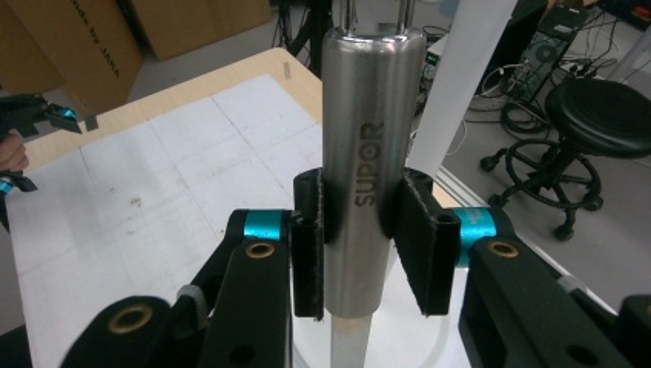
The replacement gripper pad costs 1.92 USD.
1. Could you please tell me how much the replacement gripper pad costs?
The replacement gripper pad costs 1.92 USD.
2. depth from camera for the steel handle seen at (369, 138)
roughly 8.4 centimetres
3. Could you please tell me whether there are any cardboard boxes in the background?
Yes, there are brown cardboard boxes in the background.
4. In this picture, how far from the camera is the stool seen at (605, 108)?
roughly 92.6 centimetres
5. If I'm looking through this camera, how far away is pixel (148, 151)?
roughly 58.8 centimetres
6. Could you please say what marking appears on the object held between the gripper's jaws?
It is marked with the word "SUPOR" in dark capital letters.
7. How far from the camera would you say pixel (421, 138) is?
roughly 17.1 centimetres
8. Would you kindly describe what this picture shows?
A black gripper with bright blue parts holds a shiny metal handle upright beside a table with a white surface, with boxes, cables and a black stool in the background.
